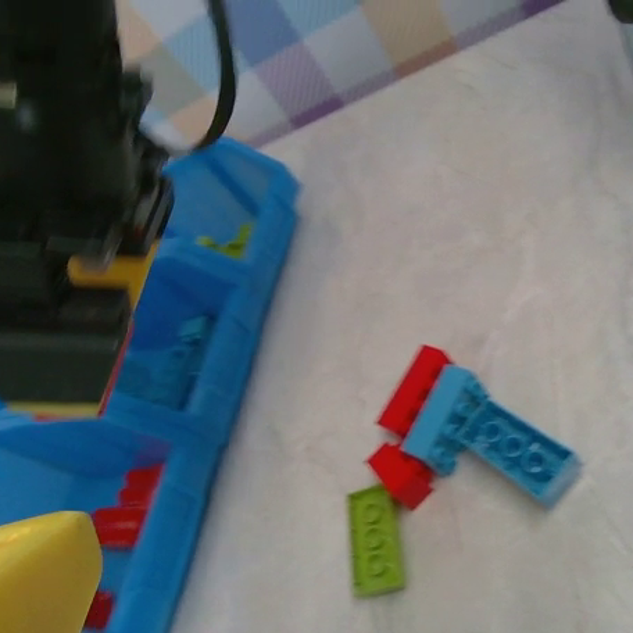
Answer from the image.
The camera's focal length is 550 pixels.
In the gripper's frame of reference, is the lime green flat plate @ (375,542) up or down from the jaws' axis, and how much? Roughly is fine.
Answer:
Down 19 cm
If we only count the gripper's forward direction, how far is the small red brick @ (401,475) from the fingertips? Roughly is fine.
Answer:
About 19 cm
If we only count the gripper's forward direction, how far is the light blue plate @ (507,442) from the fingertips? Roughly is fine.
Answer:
About 19 cm
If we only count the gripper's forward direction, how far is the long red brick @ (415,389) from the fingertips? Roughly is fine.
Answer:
About 24 cm
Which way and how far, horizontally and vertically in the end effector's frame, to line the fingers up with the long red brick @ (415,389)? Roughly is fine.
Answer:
Right 3 cm; down 12 cm
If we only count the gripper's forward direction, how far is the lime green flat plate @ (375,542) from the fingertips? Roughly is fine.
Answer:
About 18 cm
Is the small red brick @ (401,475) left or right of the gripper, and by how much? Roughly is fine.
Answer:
Right 2 cm
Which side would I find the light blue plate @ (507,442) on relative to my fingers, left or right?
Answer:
Right
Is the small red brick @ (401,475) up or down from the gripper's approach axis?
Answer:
Down
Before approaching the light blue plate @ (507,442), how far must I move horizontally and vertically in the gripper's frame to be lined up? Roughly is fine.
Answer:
Right 8 cm; down 12 cm
